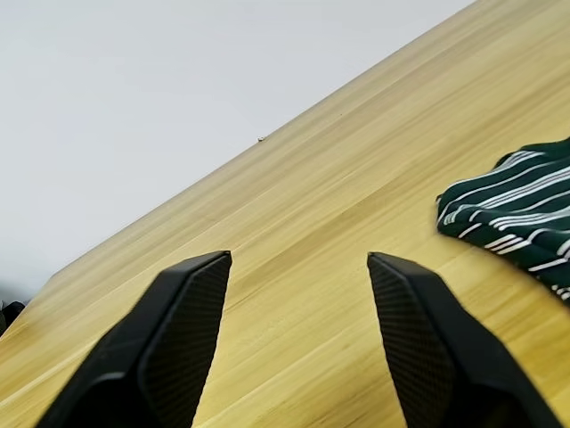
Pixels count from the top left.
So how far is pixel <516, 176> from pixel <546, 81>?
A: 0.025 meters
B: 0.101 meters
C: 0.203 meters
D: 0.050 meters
C
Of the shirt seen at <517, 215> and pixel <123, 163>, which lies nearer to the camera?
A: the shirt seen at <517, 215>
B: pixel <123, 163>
A
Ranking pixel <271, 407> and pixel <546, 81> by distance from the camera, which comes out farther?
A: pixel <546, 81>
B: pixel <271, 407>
A
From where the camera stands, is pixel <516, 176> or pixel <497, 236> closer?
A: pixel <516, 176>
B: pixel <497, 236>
B
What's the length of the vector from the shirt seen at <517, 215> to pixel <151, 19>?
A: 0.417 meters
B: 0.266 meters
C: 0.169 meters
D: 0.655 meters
D
